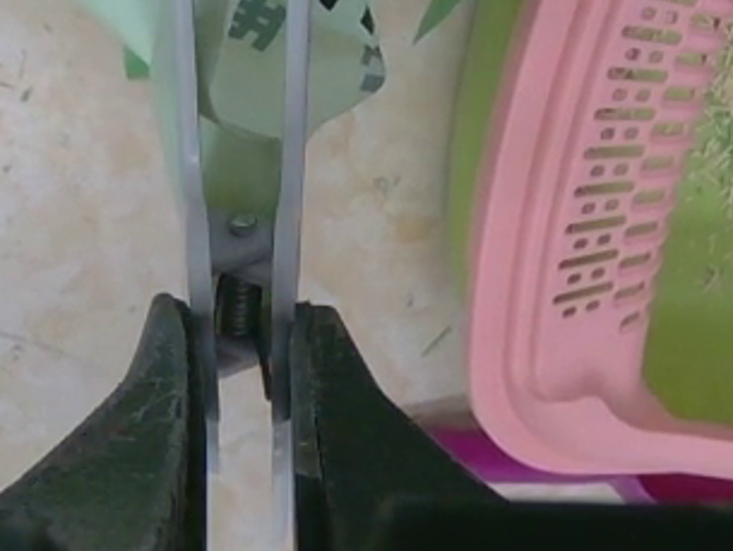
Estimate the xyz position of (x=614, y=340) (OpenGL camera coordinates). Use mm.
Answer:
(86, -22, -377)

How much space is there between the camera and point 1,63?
34.9 centimetres

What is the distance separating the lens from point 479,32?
372 millimetres

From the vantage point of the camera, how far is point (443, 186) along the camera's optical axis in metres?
0.435

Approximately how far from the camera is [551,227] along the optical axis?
0.340 metres

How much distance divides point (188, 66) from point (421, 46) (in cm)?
28.4

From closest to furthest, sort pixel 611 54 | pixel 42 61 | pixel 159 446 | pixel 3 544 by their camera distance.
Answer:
pixel 3 544 → pixel 159 446 → pixel 611 54 → pixel 42 61

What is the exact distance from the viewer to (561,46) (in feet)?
1.039

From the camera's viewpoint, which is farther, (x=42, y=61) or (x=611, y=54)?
(x=42, y=61)

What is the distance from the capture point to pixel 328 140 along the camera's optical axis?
0.406 m

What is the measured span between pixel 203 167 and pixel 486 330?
0.237 m

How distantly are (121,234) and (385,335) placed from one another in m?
0.129

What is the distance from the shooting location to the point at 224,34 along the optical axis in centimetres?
12.7

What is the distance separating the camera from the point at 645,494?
1.625 feet

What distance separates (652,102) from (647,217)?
4.5cm

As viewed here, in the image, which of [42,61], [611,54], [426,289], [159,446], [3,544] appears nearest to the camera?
[3,544]

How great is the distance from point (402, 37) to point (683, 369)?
19.4 centimetres

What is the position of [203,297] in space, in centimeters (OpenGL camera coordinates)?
(-2.1, -0.3, -13.4)

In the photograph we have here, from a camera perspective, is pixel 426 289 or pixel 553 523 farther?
pixel 426 289

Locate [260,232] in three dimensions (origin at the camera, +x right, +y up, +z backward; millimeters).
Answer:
(-15, 6, -140)

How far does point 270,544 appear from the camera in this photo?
13.5 centimetres

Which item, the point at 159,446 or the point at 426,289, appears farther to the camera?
the point at 426,289
